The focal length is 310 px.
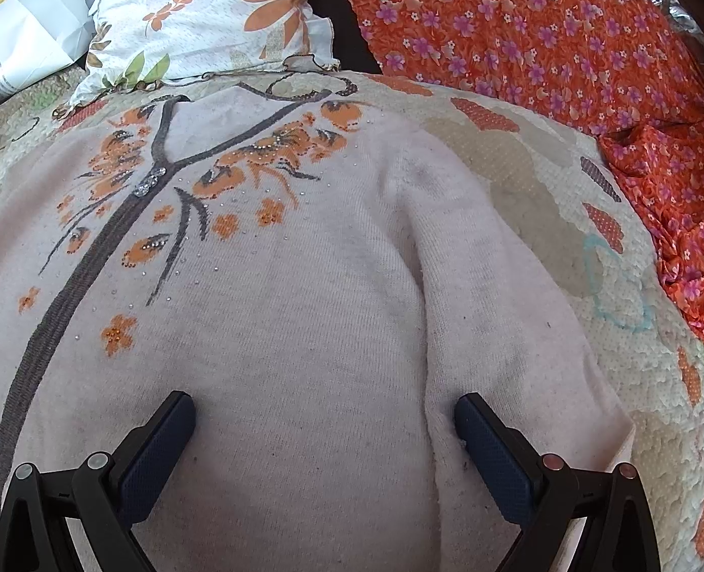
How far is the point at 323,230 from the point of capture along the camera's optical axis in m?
0.15

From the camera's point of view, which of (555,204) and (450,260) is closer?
(450,260)

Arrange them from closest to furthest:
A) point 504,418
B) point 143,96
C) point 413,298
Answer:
1. point 504,418
2. point 413,298
3. point 143,96

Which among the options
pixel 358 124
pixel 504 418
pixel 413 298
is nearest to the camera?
pixel 504 418

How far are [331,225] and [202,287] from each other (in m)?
0.07

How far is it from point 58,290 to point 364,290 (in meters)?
0.16

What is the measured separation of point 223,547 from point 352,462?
5.4 cm

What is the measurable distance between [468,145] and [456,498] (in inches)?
10.69

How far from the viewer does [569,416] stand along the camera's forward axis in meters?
0.10

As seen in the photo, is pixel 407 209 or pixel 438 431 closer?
pixel 438 431

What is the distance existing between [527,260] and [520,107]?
39.3 centimetres

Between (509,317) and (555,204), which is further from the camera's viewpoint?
(555,204)

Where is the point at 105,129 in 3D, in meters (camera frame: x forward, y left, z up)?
(0.215, 0.248, 0.168)

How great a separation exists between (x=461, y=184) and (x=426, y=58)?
0.37 meters

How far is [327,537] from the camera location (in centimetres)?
7.6

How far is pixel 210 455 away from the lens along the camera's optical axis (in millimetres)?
86

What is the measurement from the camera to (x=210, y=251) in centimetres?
13.5

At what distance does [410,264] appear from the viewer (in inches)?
5.56

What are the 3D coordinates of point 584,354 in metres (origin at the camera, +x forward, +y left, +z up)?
(0.124, -0.120, -0.032)

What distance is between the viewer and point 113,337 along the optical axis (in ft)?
0.33

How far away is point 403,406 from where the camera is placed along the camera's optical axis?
10.7 cm

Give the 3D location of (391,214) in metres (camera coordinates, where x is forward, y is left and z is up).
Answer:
(0.160, -0.021, 0.037)

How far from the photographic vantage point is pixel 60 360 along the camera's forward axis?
8.9cm
